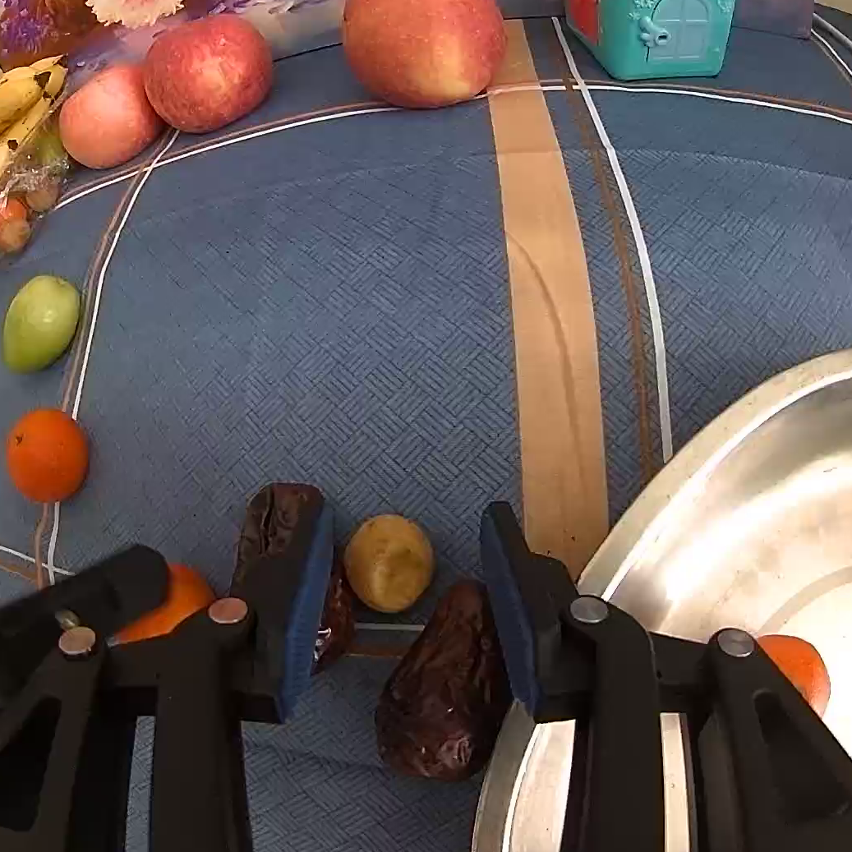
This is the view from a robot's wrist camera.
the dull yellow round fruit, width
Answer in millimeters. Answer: 26 mm, roughly.
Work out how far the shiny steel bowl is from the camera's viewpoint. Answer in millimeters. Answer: I'd estimate 115 mm.
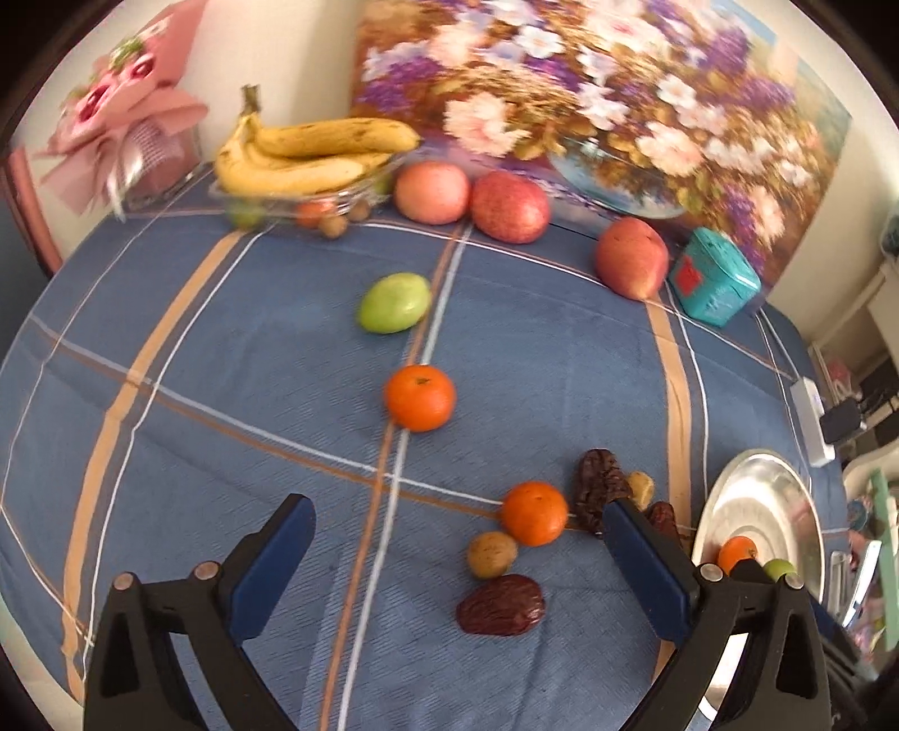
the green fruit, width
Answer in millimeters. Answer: 50 mm, roughly.
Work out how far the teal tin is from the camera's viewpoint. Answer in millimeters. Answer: I'd estimate 268 mm.
